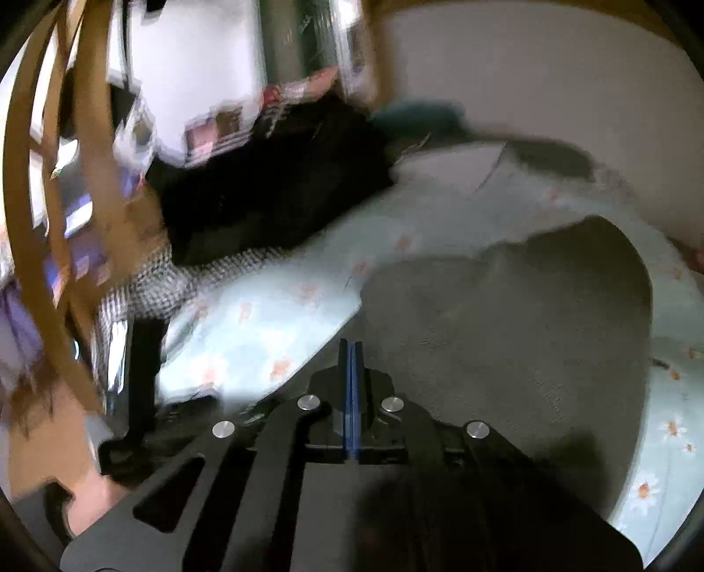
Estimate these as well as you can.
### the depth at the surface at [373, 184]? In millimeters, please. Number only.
570

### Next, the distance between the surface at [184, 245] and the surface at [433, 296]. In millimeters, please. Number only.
606

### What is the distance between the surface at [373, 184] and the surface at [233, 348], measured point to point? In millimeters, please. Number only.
442

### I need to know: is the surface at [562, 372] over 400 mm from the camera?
Nope.

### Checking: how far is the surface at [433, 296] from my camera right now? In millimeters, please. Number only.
330

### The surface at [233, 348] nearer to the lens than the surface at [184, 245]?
Yep.

